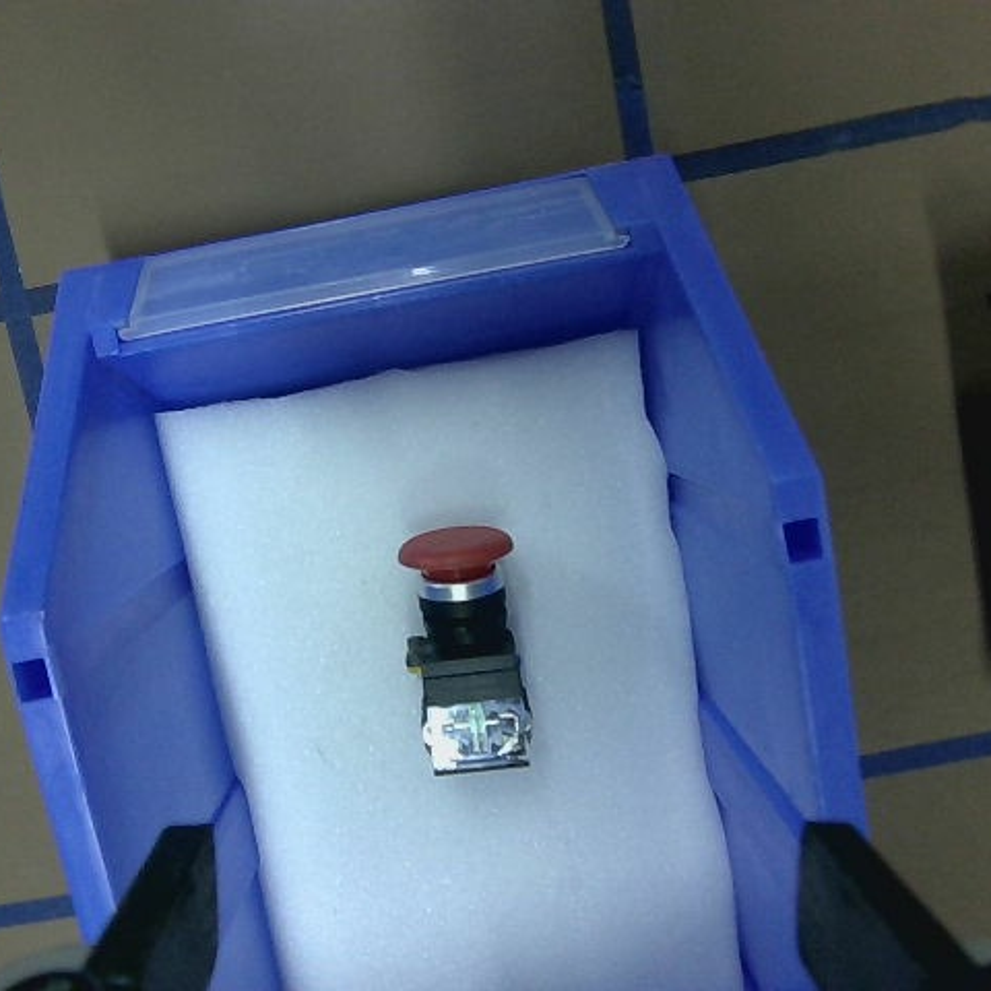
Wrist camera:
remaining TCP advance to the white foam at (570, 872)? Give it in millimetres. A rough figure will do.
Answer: 182 millimetres
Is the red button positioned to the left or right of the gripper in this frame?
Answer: Left
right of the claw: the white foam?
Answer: Yes
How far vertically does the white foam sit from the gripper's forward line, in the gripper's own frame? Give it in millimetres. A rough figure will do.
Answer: Down: 101 millimetres
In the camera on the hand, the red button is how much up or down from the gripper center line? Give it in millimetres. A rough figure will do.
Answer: Up: 23 millimetres
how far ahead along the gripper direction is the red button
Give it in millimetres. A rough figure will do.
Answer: 146 millimetres
